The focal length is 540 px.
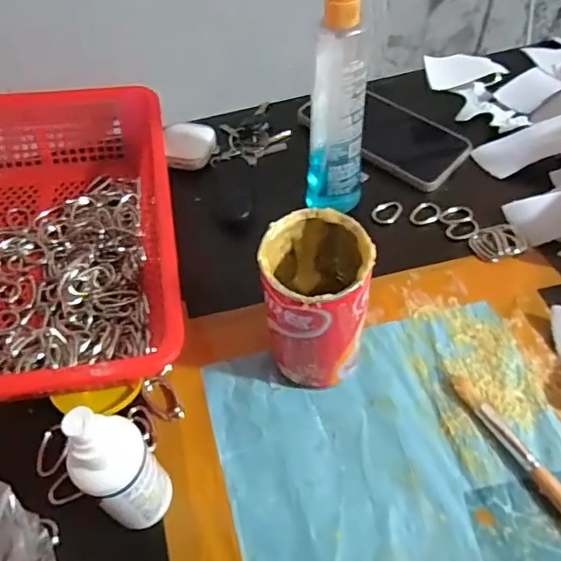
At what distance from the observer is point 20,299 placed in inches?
16.65

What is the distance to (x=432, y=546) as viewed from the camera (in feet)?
1.086

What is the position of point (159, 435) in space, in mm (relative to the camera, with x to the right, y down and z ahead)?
(-82, 104, 374)

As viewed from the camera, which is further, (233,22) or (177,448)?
(233,22)

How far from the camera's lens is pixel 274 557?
33.0cm

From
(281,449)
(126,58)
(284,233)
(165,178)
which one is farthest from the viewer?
(126,58)

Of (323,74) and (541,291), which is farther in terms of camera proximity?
(541,291)

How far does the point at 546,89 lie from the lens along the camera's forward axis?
51.5 centimetres

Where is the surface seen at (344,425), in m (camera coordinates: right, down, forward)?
(0.042, 0.096, 0.372)

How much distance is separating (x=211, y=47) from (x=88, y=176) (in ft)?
0.614

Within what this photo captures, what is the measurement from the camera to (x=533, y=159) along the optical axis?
477 mm

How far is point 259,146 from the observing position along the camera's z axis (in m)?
0.522

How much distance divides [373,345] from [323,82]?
0.644 feet

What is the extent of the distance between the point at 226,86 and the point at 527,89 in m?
0.305

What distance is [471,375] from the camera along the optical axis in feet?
1.254

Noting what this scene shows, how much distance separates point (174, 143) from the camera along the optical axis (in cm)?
50.9

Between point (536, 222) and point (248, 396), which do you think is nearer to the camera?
point (248, 396)

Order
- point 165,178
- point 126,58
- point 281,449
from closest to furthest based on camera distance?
point 281,449
point 165,178
point 126,58

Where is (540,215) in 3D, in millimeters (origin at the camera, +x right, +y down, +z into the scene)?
(211, -54, 442)

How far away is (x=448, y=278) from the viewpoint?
0.432 m

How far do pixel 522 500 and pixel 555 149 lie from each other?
11.59 inches

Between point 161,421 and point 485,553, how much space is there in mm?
214

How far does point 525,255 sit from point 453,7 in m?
0.401
